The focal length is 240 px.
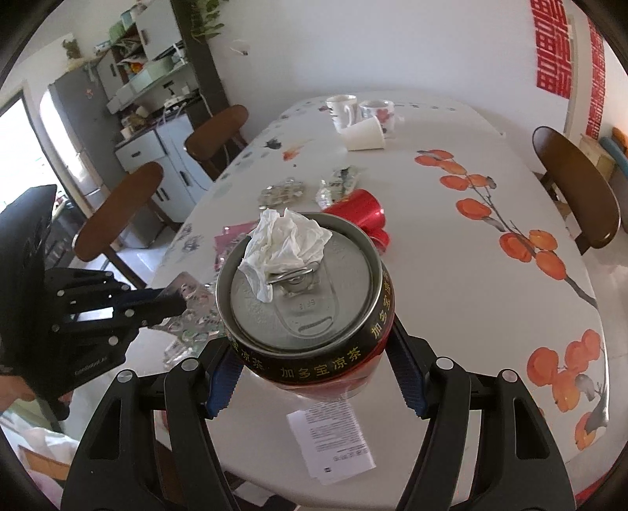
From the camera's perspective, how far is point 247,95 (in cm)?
111.2

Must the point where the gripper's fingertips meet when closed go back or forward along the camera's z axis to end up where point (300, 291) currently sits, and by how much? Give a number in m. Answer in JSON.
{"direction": "back", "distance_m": 0.059}

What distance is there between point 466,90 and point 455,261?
42.76 inches

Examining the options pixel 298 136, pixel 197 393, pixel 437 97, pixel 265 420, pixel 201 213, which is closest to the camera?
pixel 197 393

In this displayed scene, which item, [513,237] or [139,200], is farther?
[139,200]

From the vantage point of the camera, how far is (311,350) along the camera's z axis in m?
0.061

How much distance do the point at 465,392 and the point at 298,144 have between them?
0.646 m

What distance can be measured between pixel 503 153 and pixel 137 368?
87.2 cm

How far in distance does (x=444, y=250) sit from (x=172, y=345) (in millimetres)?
382

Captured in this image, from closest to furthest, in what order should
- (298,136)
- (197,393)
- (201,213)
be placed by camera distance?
(197,393) < (201,213) < (298,136)

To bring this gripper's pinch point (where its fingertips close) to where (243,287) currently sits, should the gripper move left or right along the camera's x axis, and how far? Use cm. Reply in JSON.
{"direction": "left", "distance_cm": 2.5}

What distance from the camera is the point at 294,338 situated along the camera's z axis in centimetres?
6.3

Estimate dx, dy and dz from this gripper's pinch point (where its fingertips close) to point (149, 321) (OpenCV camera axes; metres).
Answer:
(-0.121, 0.010, 0.008)

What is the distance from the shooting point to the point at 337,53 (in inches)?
33.02

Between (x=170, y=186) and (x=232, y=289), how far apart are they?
171.2cm

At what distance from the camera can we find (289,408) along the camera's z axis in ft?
0.679

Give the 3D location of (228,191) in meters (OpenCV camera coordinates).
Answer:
(-0.203, -0.148, 0.509)

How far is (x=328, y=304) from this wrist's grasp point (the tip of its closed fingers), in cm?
6.6

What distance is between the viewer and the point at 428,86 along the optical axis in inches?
33.13

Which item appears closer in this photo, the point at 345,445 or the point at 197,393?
the point at 197,393

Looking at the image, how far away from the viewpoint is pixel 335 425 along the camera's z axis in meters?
0.177

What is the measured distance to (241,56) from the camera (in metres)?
0.915

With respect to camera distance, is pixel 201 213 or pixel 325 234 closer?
pixel 325 234

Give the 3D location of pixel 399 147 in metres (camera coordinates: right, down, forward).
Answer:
(0.188, -0.249, 0.491)

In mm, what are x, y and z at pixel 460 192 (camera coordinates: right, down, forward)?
(253, -114, 363)

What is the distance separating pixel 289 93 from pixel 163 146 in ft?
2.626

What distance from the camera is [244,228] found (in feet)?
1.221
